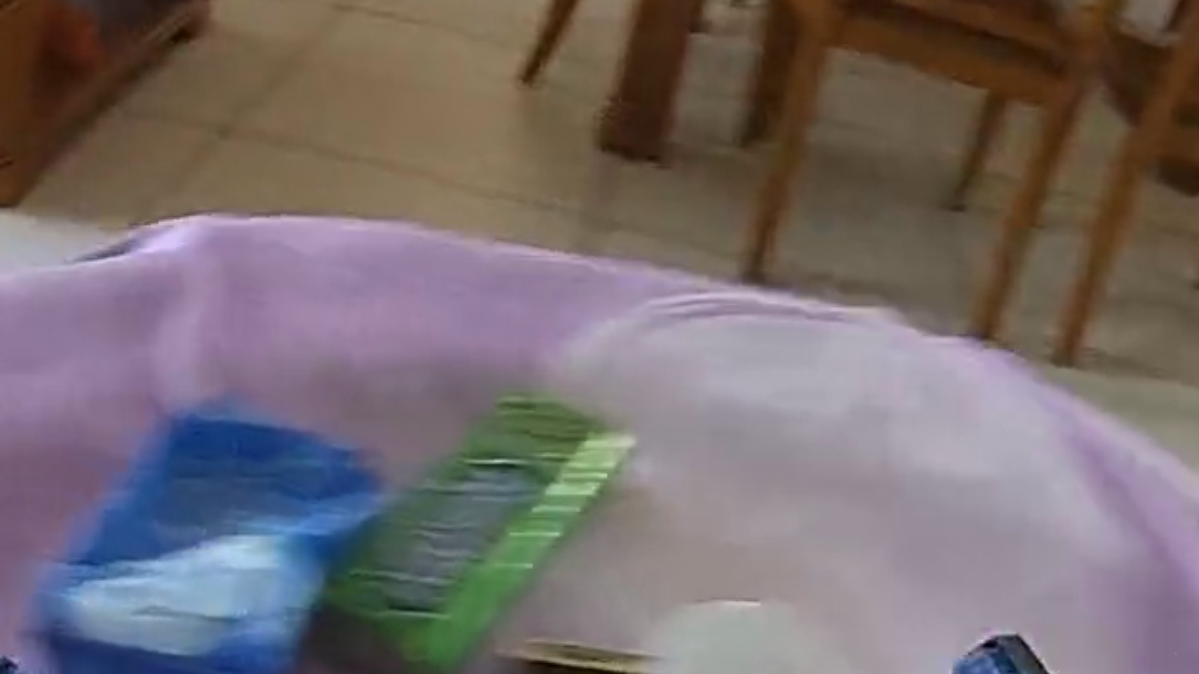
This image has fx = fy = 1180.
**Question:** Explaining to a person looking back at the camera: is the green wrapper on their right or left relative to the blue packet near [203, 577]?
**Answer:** left

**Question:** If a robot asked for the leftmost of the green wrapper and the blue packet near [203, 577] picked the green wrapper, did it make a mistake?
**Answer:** yes

